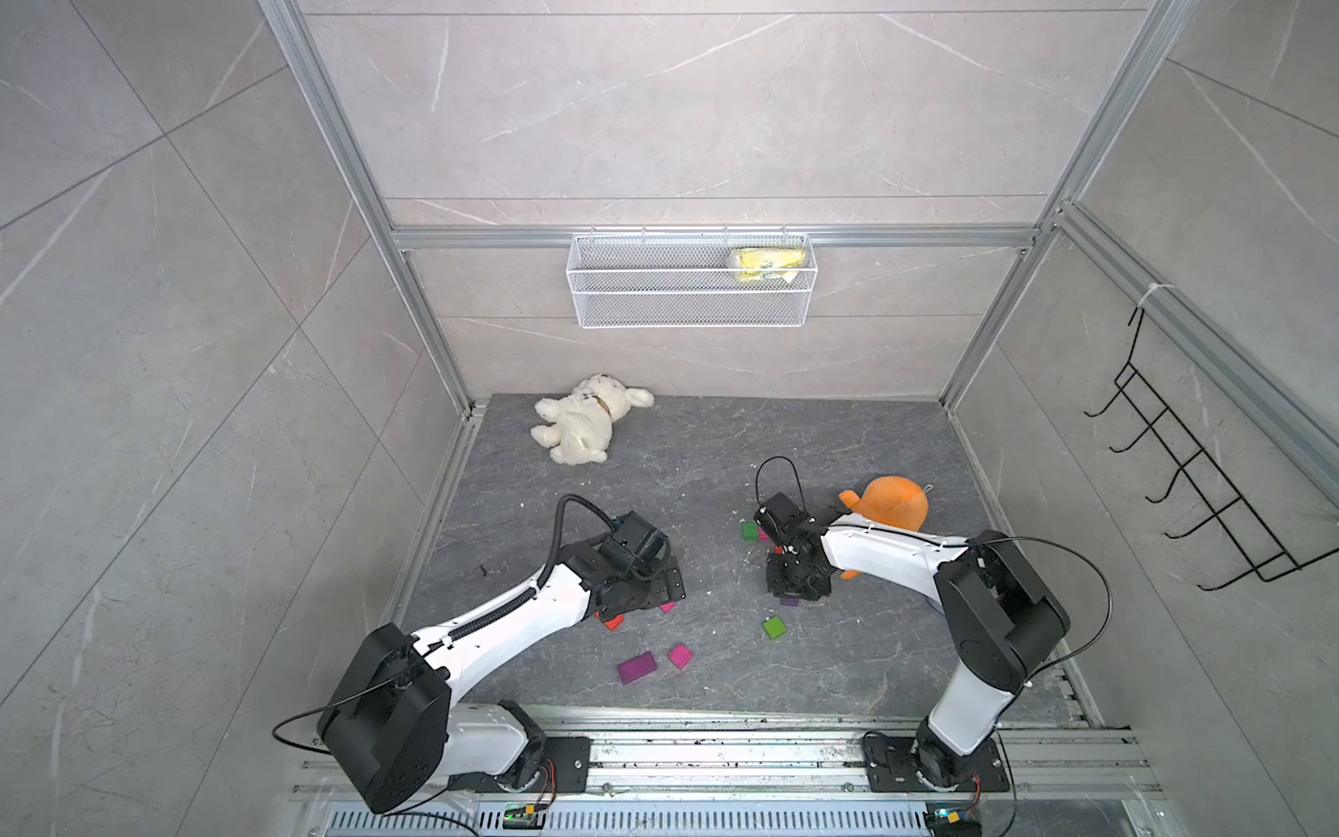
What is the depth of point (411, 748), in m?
0.409
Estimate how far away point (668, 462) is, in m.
1.120
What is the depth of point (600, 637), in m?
0.876
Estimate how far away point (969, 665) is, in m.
0.509
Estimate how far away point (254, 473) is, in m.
0.667
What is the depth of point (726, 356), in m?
1.174
